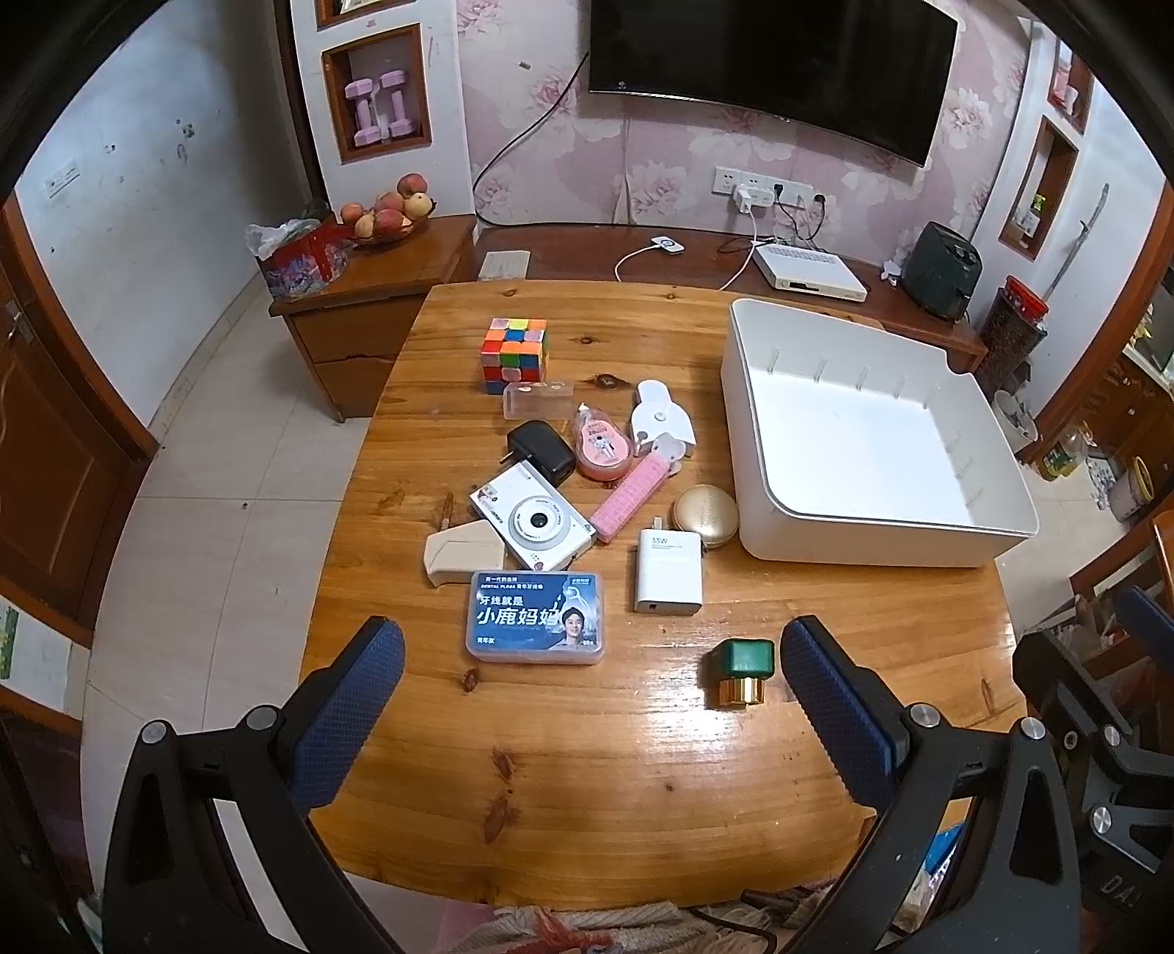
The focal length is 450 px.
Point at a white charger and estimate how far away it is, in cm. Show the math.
Pixel: (667, 572)
Edge pixels: (666, 614), (672, 529)
Size in the image = √((672 − 666)² + (614 − 529)²) = 85 px
Physical size ≈ 6.0 cm
Depth = focal length × physical size / size in the image = 450 × 6.0 / 85 = 31.8 cm
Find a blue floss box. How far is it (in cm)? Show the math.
Pixel: (536, 617)
Edge pixels: (466, 617), (604, 617)
Size in the image = 604 − 466 = 138 px
Physical size ≈ 8.9 cm
Depth = focal length × physical size / size in the image = 450 × 8.9 / 138 = 29.0 cm
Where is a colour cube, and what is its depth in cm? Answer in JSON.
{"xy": [516, 351], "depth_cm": 38.2}
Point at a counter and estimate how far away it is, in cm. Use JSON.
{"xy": [587, 793], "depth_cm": 24.4}
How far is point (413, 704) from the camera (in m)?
0.270
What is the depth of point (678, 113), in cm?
90.8
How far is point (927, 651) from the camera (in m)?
0.289
